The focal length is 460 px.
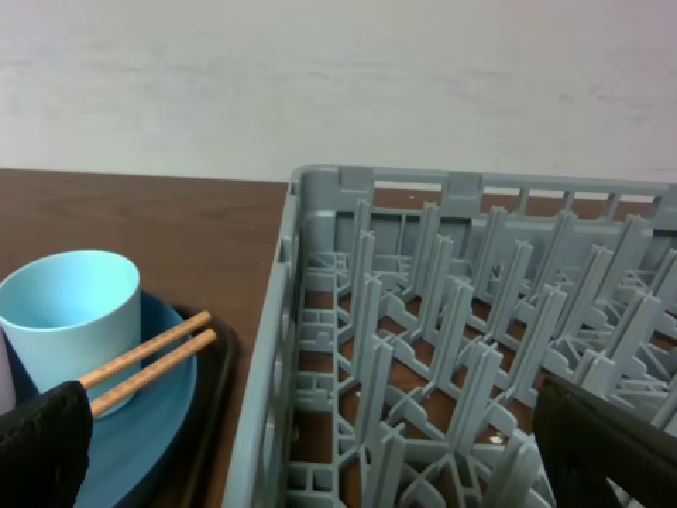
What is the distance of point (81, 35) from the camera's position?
0.508 meters

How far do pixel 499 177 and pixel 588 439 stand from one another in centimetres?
34.5

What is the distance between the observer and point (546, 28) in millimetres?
509

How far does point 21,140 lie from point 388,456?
62.9cm

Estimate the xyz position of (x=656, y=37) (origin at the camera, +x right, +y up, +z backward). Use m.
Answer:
(0.340, 0.232, -0.514)

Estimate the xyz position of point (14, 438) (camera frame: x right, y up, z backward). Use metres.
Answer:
(-0.051, -0.029, -0.068)

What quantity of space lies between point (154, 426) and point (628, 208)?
0.432m

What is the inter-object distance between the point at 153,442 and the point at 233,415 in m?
0.050

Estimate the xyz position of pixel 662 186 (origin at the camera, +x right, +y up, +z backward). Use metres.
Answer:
(0.270, 0.056, -0.403)

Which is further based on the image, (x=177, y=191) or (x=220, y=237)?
(x=177, y=191)

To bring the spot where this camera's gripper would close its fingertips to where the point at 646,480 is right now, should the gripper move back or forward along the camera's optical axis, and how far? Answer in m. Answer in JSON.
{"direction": "back", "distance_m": 0.025}

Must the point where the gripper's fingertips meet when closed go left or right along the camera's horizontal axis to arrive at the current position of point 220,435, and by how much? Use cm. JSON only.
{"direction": "left", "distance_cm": 6.4}

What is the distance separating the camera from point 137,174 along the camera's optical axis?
1.951ft

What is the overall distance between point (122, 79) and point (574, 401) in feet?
1.938

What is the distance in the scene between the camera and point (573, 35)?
1.680ft

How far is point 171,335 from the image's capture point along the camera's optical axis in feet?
0.858

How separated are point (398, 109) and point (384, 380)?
1.313 feet

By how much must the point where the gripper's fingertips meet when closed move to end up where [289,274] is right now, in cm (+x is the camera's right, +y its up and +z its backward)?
(-2.1, 2.3, -17.1)

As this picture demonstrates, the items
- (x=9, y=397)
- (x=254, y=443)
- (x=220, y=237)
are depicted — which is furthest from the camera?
(x=220, y=237)

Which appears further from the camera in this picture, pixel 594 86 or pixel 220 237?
pixel 594 86

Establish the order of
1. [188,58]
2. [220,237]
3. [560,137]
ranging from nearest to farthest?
[220,237]
[188,58]
[560,137]

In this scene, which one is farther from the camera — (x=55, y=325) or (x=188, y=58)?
(x=188, y=58)

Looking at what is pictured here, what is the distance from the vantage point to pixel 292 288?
0.935 feet

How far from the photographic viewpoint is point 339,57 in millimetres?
521

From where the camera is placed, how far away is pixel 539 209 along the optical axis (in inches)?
18.21

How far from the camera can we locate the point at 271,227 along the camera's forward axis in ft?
1.625

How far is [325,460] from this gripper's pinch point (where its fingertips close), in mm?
186
